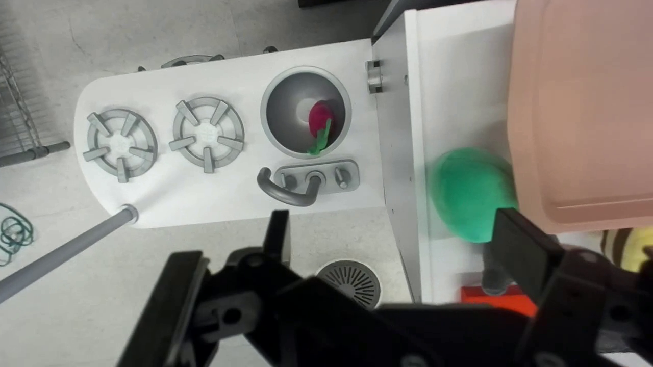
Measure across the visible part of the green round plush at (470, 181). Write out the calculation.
Real span ~ 6.6 cm
Edge pixels: (465, 148), (480, 242)
Span in pixels = sqrt((480 - 465)**2 + (242 - 148)**2) = 95 px
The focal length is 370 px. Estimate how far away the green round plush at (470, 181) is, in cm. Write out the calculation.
Depth = focal length * real span / span in pixels = 370 * 6.6 / 95 = 25.7 cm
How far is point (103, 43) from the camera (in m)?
1.127
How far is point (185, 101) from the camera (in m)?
0.681
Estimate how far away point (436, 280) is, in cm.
32.4
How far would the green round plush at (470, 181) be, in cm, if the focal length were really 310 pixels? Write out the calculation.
Depth = focal length * real span / span in pixels = 310 * 6.6 / 95 = 21.5 cm
